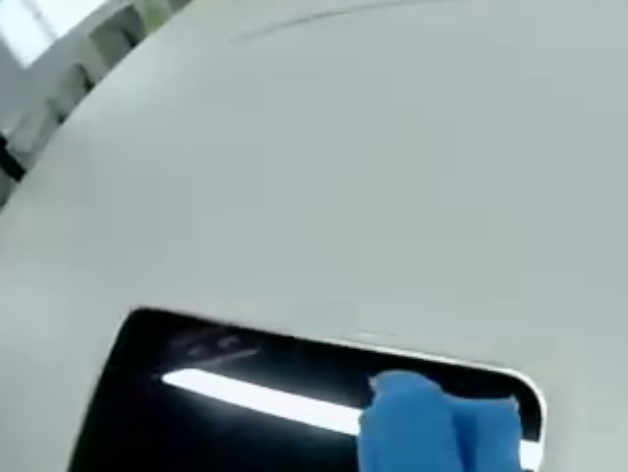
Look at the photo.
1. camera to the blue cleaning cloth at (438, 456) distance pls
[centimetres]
9.3cm
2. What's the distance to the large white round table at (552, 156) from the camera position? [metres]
0.188m
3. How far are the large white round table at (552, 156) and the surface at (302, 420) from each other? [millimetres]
169mm
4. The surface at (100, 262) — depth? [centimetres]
30.4cm
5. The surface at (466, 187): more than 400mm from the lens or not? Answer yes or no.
no
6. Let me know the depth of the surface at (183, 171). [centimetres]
32.3cm
